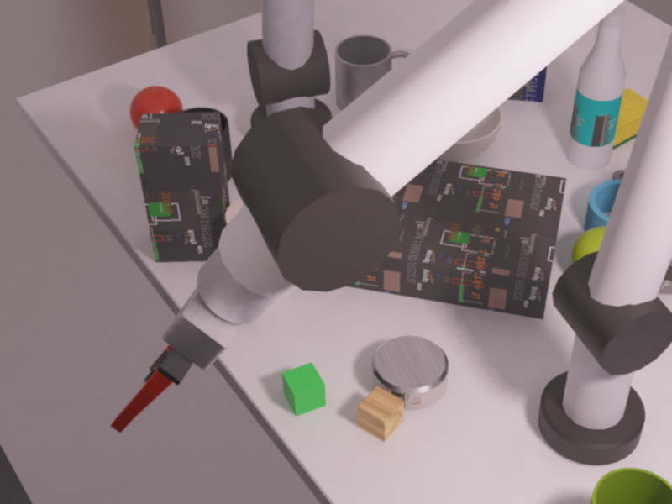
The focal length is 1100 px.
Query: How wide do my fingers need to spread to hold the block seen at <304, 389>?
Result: 0.05 metres
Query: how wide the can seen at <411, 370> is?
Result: 0.08 metres
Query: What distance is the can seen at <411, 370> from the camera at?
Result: 1.20 metres
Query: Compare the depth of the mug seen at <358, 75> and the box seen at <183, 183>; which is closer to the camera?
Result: The box
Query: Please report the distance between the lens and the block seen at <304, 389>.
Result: 1.18 metres
